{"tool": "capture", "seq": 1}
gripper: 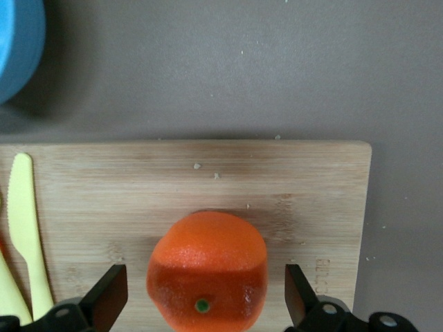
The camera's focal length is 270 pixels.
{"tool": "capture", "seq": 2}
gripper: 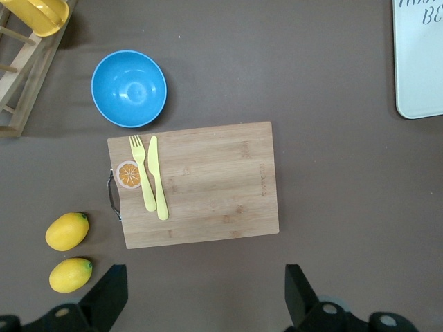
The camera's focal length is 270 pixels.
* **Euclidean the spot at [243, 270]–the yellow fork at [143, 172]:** 12.0 inches.
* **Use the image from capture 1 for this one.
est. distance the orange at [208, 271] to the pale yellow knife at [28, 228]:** 5.6 inches.
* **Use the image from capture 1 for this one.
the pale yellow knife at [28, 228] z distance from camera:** 7.5 inches.
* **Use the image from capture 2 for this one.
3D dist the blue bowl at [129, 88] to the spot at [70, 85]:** 4.8 inches.
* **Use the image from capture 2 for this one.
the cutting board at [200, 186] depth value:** 21.7 inches.
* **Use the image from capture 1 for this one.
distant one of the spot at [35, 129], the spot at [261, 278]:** The spot at [35, 129].
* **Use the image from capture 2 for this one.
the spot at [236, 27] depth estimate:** 20.4 inches.
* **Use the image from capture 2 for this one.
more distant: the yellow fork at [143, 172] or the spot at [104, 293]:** The yellow fork at [143, 172].
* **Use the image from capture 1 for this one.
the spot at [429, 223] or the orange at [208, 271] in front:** The orange at [208, 271].
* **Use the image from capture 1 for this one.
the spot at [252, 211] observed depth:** 7.3 inches.
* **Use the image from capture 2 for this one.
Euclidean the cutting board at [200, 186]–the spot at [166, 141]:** 4.5 inches.
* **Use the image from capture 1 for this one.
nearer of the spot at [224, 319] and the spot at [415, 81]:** The spot at [224, 319].
